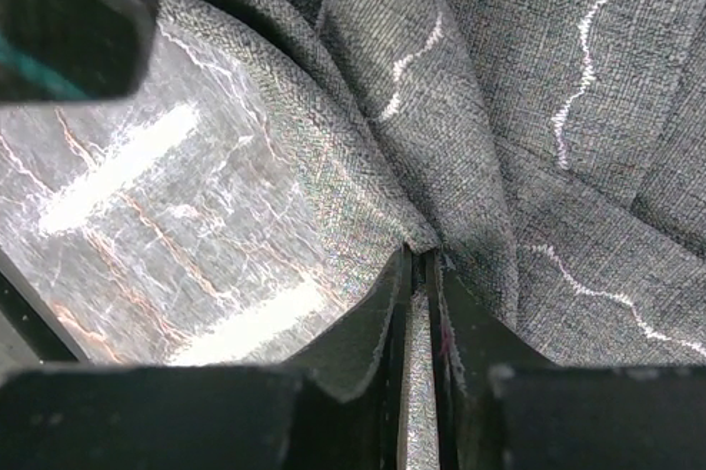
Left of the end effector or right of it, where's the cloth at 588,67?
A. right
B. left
A. right
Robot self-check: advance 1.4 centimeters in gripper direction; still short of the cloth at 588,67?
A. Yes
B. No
A. Yes
